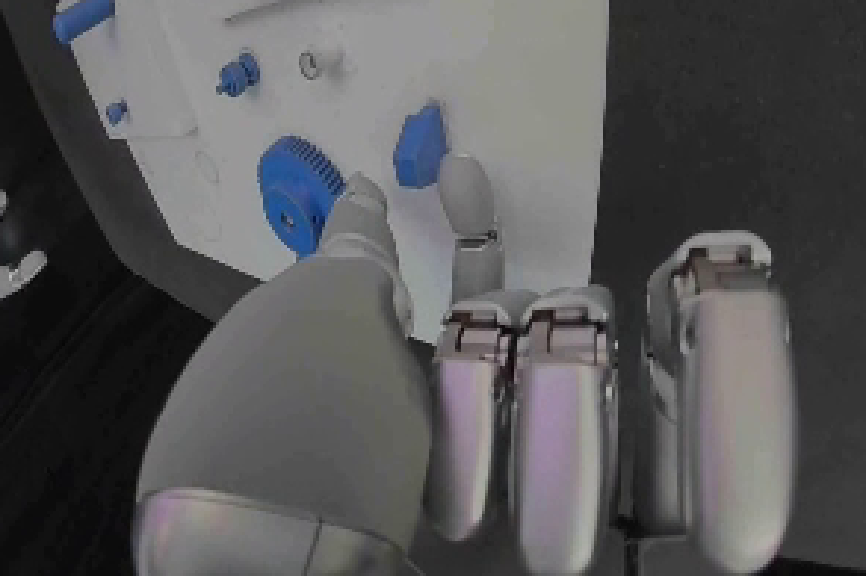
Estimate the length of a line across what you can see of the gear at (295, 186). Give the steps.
Physical size ~ 4.7 cm
Edges: (275, 233), (313, 146)
Apparent size = sqrt((313 - 275)**2 + (233 - 146)**2) = 95 px
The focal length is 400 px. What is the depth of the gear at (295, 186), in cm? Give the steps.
Distance = focal length * physical size / apparent size = 400 * 4.7 / 95 = 19.8 cm
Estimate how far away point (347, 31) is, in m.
0.144
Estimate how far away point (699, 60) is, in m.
0.094
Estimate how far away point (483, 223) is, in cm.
13.4
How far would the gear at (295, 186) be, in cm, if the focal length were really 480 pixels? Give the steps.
Distance = focal length * physical size / apparent size = 480 * 4.7 / 95 = 23.7 cm
